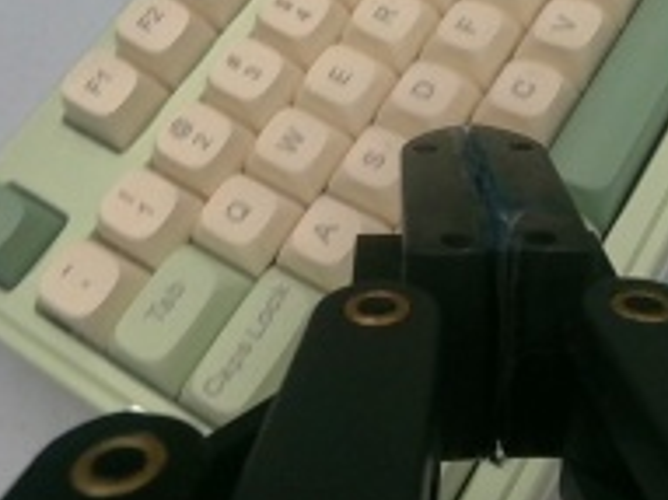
Is the distance from the camera to the point at (582,29) greater than the distance to the point at (550,379)? Write 1 for yes and 0 for no.
1

Which is closer to where the photo was taken from, the point at (113,449) or the point at (372,120)? Use a full sentence.
When the point at (113,449) and the point at (372,120) are compared by distance to the camera, the closer is the point at (113,449).

How far back from the lens is the point at (533,26)? No need to be exact. Use a full sentence.
Looking through the camera, the point at (533,26) is about 16 cm away.

If I'm looking through this camera, how far away is the point at (239,131)? No need to be exact. Use a full sentence.
The point at (239,131) is at a depth of 17 cm.

Report the depth value at the point at (292,263). No need to be exact. Use a full sentence.
Relative to the camera, the point at (292,263) sits at a depth of 15 cm.

How far apart are the point at (550,379) and the point at (113,449) in real space, point to point? No need to be exact. Use a full sentence.
From the point at (550,379) to the point at (113,449) it is 5 cm.

